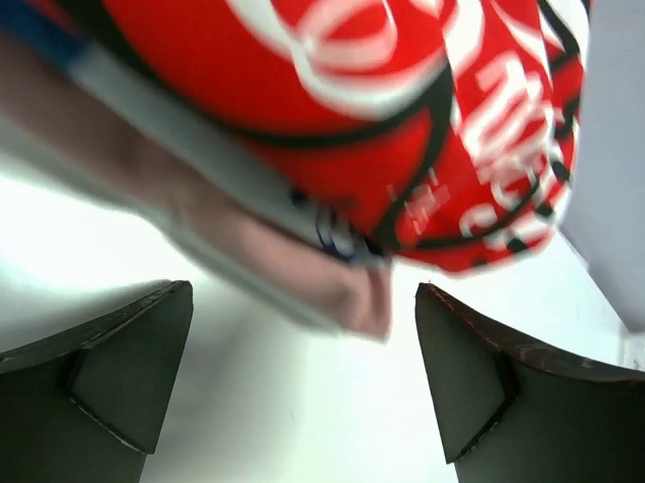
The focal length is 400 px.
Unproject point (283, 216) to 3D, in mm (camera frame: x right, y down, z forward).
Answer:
(-13, -8, 134)

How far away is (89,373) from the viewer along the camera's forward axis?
83 mm

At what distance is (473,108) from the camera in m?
0.116

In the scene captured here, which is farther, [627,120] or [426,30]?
[627,120]

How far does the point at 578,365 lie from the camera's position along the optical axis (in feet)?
0.239

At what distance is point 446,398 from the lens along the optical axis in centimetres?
11.2

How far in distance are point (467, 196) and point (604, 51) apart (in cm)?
23.5

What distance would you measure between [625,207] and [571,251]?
80 millimetres

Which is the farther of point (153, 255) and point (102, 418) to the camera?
point (153, 255)

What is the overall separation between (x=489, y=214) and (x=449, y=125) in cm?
4.8

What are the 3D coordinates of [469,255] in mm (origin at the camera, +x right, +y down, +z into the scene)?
(57, 5, 156)

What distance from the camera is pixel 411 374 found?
0.250 metres

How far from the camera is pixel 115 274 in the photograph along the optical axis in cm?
13.4

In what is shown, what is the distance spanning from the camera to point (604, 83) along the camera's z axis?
299 mm

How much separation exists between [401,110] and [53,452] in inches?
4.03

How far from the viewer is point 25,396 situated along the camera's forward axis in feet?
0.214

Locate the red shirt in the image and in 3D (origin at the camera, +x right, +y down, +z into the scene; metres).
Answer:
[385, 109], at (0.015, -0.031, 0.095)

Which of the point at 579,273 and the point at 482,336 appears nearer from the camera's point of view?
the point at 482,336
